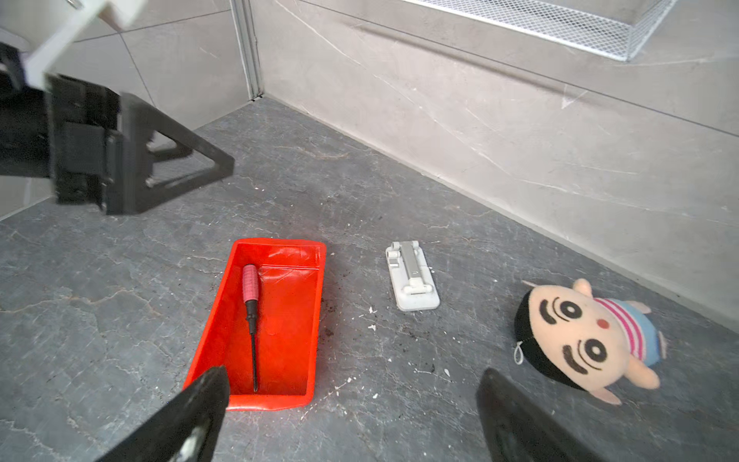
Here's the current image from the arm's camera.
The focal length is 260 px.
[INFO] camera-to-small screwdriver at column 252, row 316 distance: 35.5 centimeters
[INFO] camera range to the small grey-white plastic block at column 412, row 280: 39.4 centimeters
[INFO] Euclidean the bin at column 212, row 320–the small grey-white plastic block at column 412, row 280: 27.3 centimeters
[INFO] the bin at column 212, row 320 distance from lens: 30.9 centimeters
